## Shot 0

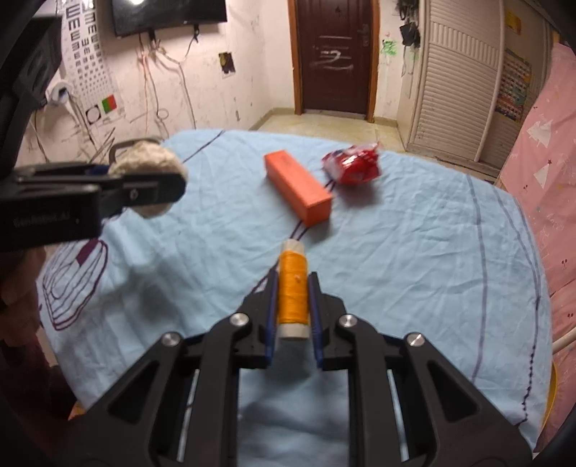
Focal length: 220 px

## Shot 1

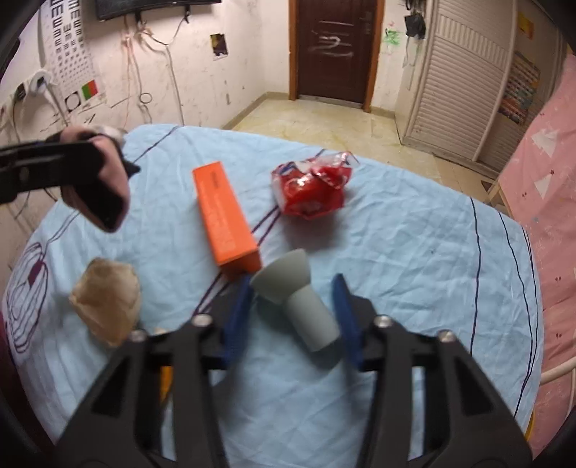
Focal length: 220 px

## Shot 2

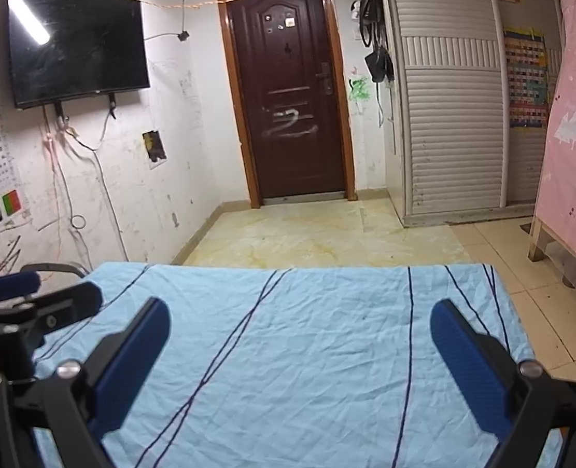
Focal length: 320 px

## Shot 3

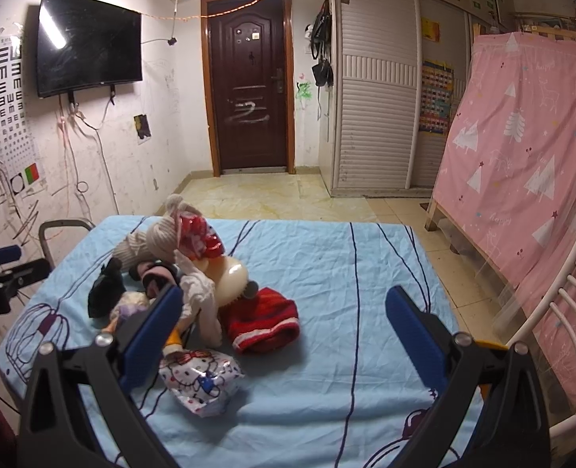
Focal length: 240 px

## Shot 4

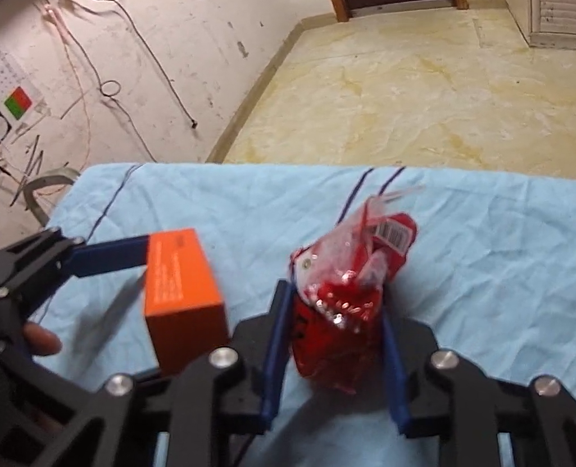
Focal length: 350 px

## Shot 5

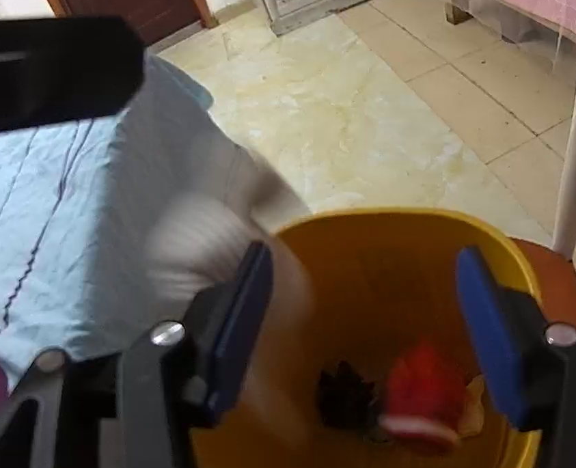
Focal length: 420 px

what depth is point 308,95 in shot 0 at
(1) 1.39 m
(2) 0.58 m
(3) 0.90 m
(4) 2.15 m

4

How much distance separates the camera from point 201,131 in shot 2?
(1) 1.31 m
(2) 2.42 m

2

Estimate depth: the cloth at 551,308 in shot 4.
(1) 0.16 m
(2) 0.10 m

2

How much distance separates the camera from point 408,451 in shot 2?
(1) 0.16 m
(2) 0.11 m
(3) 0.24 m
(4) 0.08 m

1

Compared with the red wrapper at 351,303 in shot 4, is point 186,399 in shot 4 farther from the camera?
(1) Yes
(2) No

2

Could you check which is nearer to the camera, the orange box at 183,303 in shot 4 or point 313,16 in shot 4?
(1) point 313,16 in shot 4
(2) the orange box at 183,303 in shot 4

2

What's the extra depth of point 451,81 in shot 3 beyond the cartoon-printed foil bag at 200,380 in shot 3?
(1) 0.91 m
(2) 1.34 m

2

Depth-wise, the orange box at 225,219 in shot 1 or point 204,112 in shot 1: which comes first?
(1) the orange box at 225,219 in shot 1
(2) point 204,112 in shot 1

1

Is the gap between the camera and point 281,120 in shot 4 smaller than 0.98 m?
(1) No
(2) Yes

1

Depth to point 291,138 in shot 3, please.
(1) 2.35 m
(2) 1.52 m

1

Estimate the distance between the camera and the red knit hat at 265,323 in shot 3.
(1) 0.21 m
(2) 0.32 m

1

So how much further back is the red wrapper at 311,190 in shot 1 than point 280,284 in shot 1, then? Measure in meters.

0.03 m

